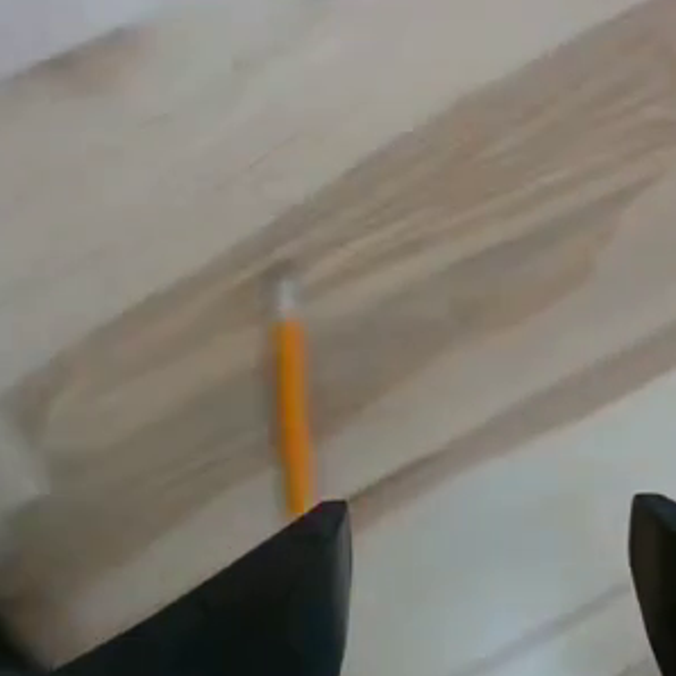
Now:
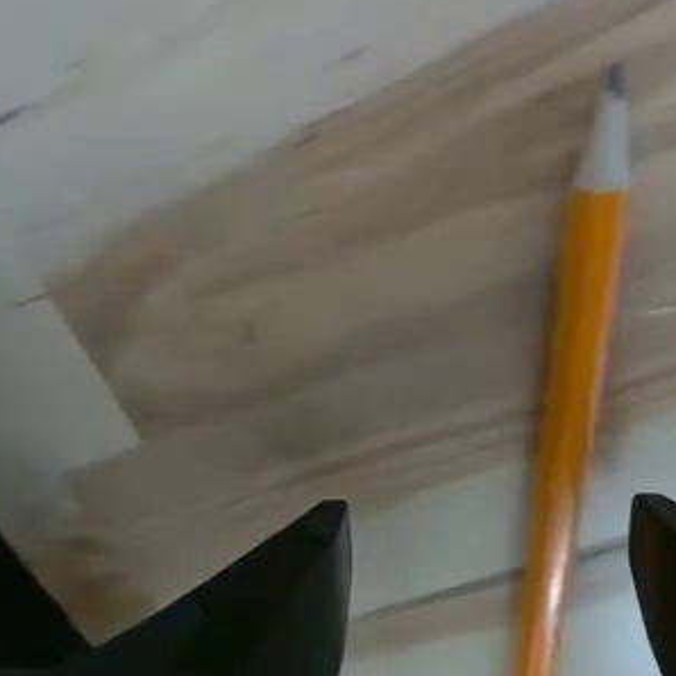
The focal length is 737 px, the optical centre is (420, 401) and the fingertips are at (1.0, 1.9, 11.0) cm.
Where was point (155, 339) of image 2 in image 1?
[61, 423]
